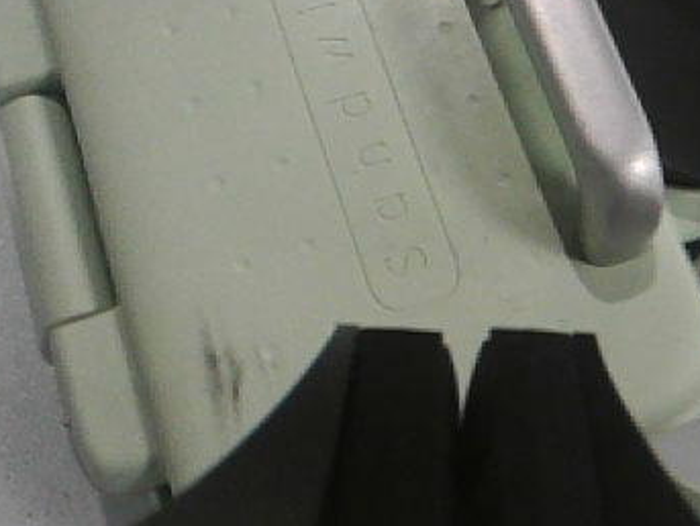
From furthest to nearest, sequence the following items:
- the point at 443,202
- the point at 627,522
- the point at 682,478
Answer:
the point at 682,478 → the point at 443,202 → the point at 627,522

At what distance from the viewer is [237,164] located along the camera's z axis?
315mm

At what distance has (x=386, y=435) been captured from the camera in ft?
0.324

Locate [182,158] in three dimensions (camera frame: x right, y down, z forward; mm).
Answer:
(-51, -32, 314)

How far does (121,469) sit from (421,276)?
102 millimetres

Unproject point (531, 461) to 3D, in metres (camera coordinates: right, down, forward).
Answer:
(0.016, 0.018, 0.092)

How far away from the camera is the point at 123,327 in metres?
0.309

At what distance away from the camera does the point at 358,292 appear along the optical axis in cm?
30.8

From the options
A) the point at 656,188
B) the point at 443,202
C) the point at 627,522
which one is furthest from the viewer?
the point at 443,202

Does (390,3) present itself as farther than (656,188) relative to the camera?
Yes

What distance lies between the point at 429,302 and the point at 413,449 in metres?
0.215

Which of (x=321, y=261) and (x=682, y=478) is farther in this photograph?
(x=682, y=478)

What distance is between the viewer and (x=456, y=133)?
0.324 metres

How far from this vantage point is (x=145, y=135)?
315mm

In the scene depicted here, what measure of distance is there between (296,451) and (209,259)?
0.216 m

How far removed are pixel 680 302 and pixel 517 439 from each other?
0.807 ft

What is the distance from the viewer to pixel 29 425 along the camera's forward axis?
0.381m

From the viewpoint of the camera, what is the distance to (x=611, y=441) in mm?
96

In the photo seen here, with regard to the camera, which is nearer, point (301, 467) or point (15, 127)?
point (301, 467)

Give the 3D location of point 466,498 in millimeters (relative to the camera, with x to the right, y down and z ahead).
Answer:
(11, 22, 97)

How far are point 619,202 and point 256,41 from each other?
127 millimetres

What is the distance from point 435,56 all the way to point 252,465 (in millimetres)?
257

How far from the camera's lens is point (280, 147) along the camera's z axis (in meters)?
0.317
